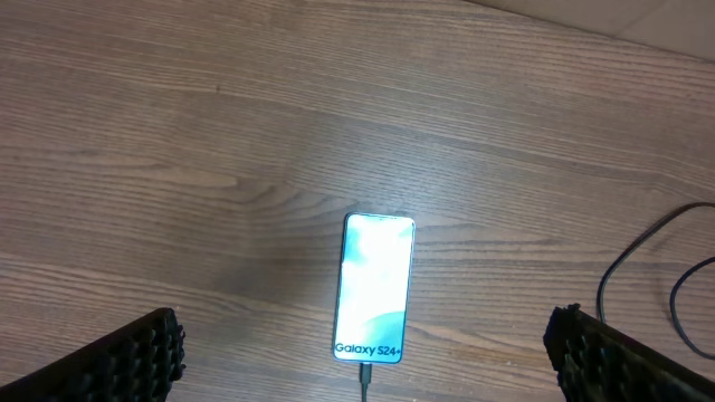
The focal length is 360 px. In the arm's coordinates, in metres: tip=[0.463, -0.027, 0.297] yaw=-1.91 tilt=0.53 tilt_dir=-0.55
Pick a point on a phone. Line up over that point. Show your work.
Phone: pixel (378, 240)
Spot straight below the gripper: (323, 248)
Gap right in the picture ≈ 0.058 m
Gap up in the picture ≈ 0.009 m
Picture right, in the arm's axes = (cos(yaw), sin(yaw)) = (cos(-1.91), sin(-1.91)) = (-0.333, -0.943)
Picture up, in the arm's axes = (-sin(yaw), cos(yaw)) = (0.943, -0.333)
Move = gap right · picture right + gap up · picture up = 0.058 · (-0.333, -0.943) + 0.009 · (0.943, -0.333) = (-0.011, -0.058) m
Goal = tip + move = (0.463, -0.027) + (-0.011, -0.058) = (0.452, -0.085) m
Length of the move = √((-0.011)² + (-0.058)²) = 0.059 m
Lined up to begin with (within 0.02 m)? 0.059 ≥ 0.02, so no
